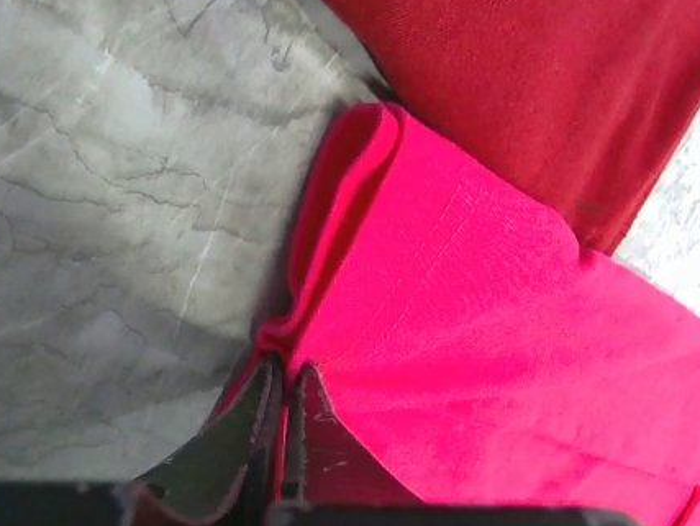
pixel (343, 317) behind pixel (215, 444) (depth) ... 0.054 m
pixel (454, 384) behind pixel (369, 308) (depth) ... 0.035 m
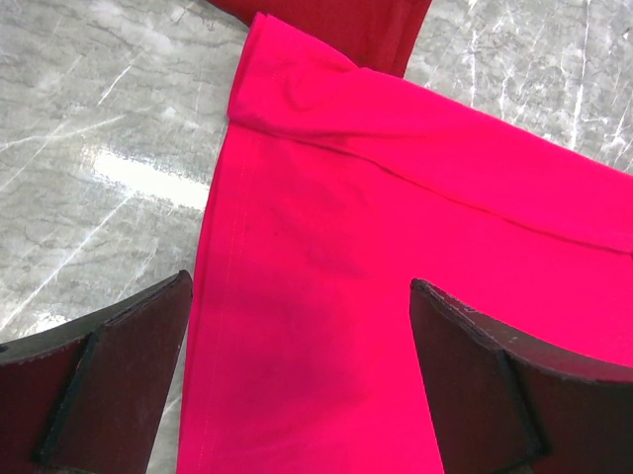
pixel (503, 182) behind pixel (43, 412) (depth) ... 0.253 m
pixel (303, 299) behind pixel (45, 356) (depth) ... 0.202 m
